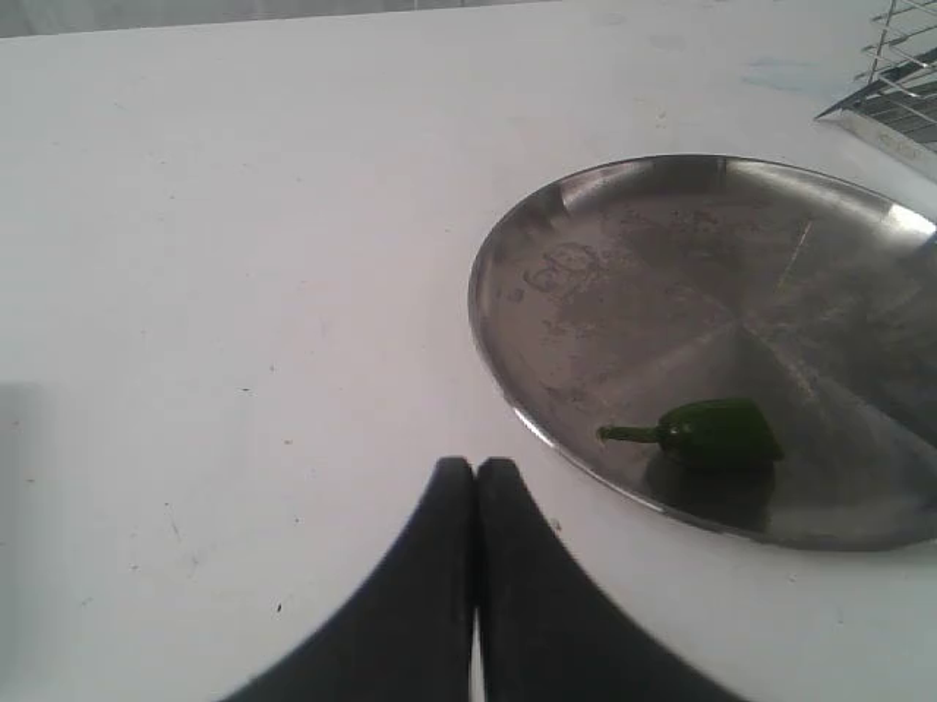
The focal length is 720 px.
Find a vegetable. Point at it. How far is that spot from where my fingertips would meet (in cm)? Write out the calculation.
Where the fingertips would meet: pixel (476, 510), depth ≈ 12.0 cm
Vegetable: pixel (726, 432), depth ≈ 26.7 cm
Forward = object depth − fingertip depth = 26.7 − 12.0 = 14.7 cm
Right of the fingertips ≈ 9.4 cm
Down from the fingertips ≈ 1.0 cm
Straight-line distance = √(forward² + right² + down²) = √(14.7² + 9.4² + 1.0²) = 17.5 cm
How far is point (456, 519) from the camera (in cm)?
9.4
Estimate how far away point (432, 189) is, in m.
0.435
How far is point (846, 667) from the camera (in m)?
0.222
